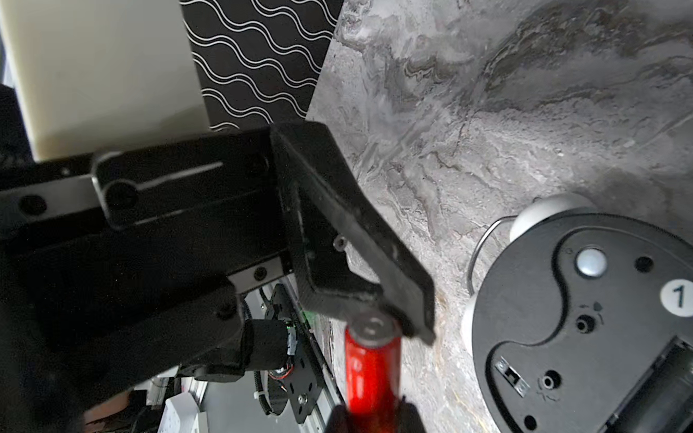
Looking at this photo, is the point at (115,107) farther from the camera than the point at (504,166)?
no
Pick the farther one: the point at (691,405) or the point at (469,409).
point at (469,409)
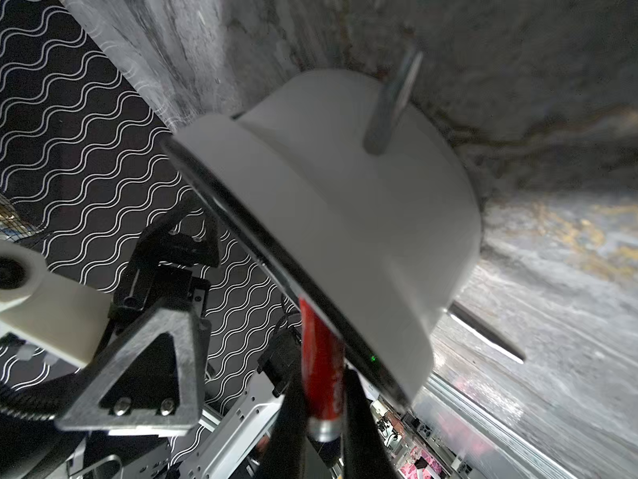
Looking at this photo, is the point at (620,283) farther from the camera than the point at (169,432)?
no
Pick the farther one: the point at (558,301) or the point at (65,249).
point at (65,249)
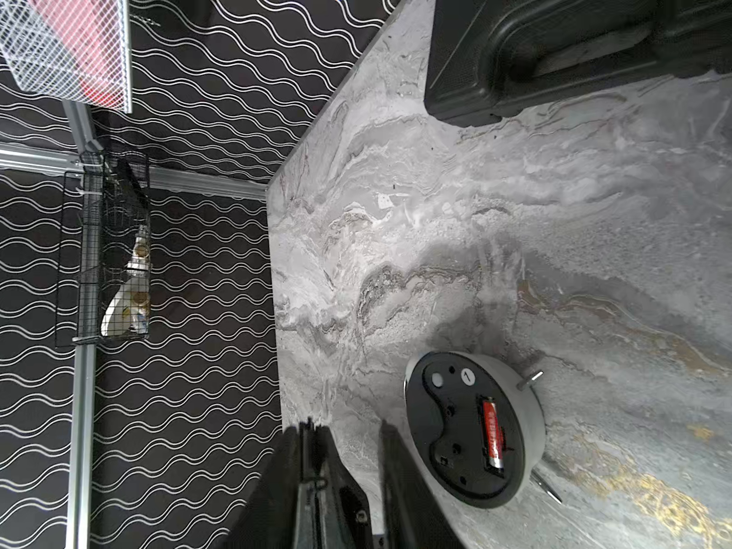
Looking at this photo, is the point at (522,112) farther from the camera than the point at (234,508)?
no
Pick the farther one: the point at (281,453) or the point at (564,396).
point at (564,396)
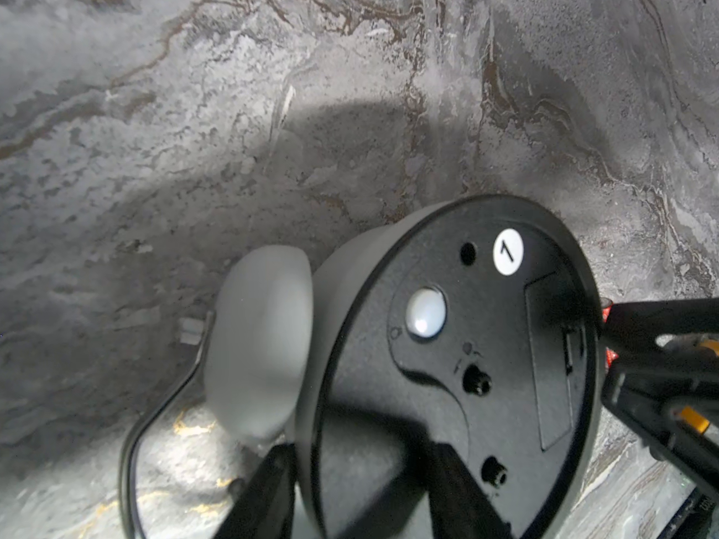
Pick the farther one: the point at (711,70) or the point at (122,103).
point at (711,70)
